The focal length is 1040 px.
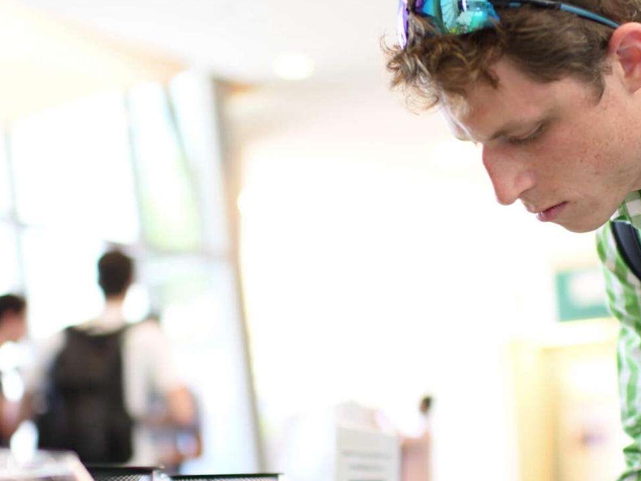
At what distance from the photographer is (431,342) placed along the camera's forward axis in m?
11.3

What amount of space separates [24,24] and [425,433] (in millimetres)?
3513

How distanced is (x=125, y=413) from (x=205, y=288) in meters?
3.33

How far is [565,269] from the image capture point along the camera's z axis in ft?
36.7

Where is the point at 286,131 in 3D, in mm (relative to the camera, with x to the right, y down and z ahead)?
(-236, -783, 7583)

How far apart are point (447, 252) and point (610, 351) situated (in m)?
2.21

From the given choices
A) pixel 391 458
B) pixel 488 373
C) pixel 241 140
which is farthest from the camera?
pixel 488 373

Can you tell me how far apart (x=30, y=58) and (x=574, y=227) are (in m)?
5.98

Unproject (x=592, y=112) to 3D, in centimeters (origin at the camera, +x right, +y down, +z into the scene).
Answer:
(25, -12, 96)

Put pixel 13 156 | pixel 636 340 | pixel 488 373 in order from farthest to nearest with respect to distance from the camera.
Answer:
1. pixel 488 373
2. pixel 13 156
3. pixel 636 340

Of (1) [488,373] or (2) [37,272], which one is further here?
(1) [488,373]

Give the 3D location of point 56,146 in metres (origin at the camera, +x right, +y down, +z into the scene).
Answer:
(-1.65, -0.59, 6.77)

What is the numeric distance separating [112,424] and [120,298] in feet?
1.71

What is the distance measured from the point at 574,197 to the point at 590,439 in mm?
11135

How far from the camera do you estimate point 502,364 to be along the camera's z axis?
458 inches

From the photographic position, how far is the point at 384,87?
21.8ft

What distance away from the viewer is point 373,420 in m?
5.09

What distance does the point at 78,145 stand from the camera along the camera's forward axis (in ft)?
22.8

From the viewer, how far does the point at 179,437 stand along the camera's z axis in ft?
15.9

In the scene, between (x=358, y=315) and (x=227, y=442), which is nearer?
(x=227, y=442)

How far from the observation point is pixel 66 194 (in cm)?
676

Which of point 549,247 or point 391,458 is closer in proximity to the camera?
point 391,458

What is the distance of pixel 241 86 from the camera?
23.6 ft
